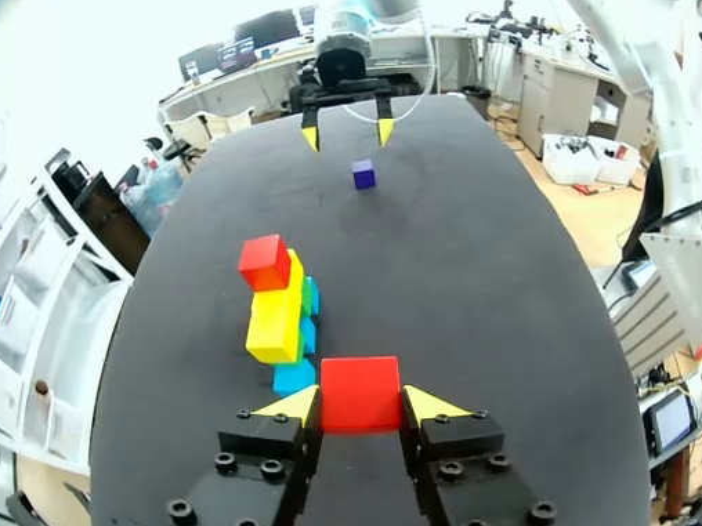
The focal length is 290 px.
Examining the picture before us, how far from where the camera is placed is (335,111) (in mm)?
662

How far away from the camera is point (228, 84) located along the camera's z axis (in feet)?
8.500

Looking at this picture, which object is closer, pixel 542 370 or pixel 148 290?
pixel 542 370

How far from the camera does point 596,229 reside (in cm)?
120.5

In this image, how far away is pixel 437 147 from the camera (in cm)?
48.1

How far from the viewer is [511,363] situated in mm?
233

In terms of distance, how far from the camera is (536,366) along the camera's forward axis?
225 mm

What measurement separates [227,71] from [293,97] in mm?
758

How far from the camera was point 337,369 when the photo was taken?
111 mm

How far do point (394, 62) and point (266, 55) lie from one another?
1.130 metres

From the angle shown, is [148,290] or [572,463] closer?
[572,463]

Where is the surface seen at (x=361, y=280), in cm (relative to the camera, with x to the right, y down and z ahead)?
(1.2, 2.0, 32.5)

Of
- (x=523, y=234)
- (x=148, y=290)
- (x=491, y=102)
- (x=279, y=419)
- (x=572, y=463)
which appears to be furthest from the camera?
(x=491, y=102)

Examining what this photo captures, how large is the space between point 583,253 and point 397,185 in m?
1.318

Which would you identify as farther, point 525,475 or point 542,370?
point 542,370

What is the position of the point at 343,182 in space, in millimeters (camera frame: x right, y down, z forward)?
(-12, -127, 449)

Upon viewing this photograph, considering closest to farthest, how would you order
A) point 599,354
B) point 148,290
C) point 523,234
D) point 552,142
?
1. point 599,354
2. point 523,234
3. point 148,290
4. point 552,142

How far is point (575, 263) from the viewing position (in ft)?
0.934

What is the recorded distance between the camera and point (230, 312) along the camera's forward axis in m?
0.327

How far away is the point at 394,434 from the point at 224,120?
6.463 feet

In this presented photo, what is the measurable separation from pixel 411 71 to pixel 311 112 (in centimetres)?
271.7

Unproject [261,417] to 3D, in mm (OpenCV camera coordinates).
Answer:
(-28, 47, 78)

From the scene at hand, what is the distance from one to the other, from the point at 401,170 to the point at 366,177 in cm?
6.9
